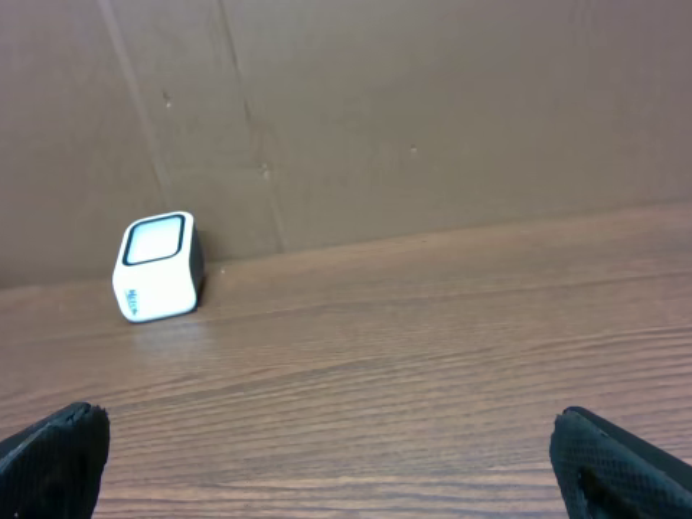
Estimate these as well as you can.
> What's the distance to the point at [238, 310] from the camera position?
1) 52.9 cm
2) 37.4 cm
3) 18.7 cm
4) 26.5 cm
1) 52.9 cm
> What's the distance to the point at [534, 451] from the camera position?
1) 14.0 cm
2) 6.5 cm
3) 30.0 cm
3) 30.0 cm
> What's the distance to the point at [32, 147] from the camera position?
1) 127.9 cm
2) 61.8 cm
2) 61.8 cm
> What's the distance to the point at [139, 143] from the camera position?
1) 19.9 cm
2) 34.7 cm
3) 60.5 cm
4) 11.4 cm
3) 60.5 cm
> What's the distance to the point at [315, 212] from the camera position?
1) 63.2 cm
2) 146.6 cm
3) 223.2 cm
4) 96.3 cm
1) 63.2 cm
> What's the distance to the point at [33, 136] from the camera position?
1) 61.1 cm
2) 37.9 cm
1) 61.1 cm
